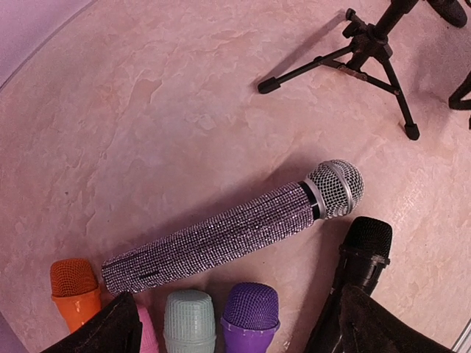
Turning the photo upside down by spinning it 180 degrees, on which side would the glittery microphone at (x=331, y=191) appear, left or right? left
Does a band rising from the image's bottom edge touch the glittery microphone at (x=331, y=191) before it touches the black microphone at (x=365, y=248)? no
